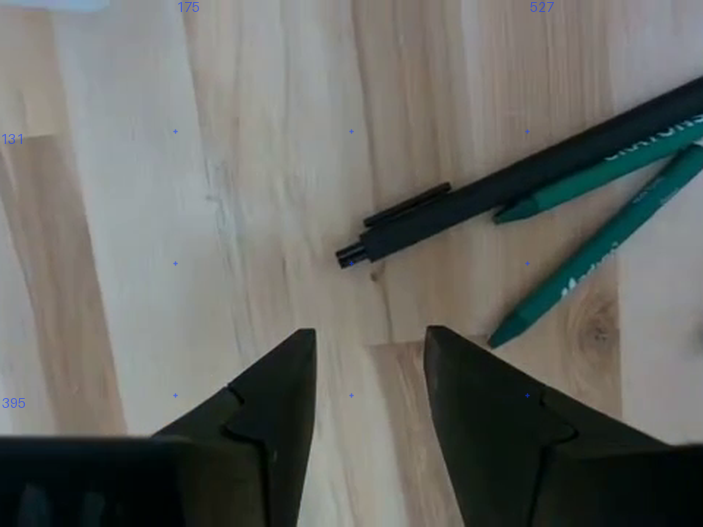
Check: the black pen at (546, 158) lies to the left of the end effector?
no
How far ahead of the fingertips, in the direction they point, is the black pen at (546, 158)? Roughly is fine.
~5 cm
